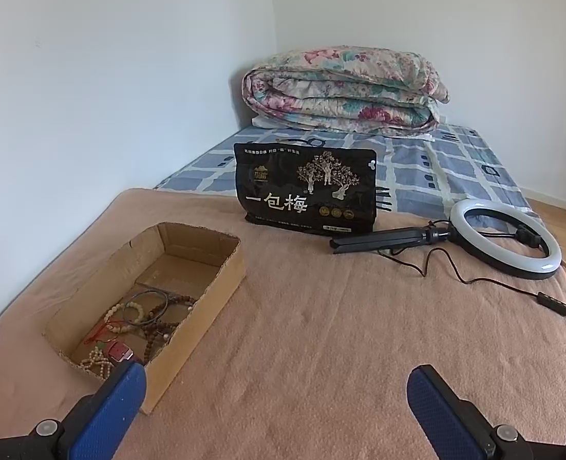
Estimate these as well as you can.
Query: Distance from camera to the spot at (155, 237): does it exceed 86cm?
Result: no
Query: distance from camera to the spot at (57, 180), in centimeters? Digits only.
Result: 52.6
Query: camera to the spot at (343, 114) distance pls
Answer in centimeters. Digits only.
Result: 108.8
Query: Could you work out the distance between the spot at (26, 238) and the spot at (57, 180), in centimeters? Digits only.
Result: 13.6
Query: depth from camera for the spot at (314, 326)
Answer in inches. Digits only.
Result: 14.7
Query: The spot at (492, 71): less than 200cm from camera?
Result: yes
